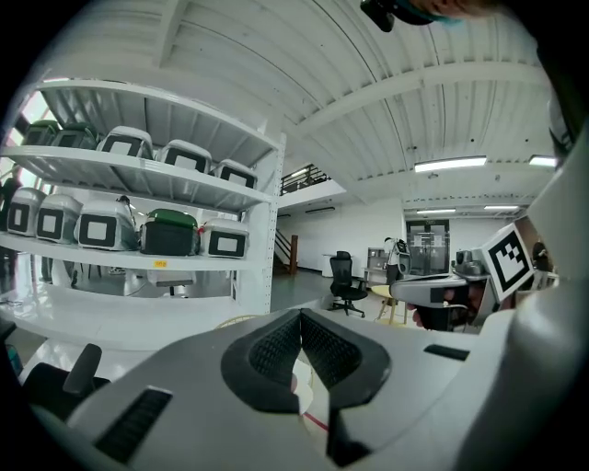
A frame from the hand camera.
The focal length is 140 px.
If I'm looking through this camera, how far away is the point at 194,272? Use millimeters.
around 1425 millimeters

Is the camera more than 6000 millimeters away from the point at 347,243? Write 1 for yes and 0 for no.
0

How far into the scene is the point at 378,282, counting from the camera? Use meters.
around 3.705 meters

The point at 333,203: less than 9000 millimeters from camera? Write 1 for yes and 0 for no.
1

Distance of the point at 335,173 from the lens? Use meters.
around 2.621 meters

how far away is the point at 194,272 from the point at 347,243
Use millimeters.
around 4323 millimeters

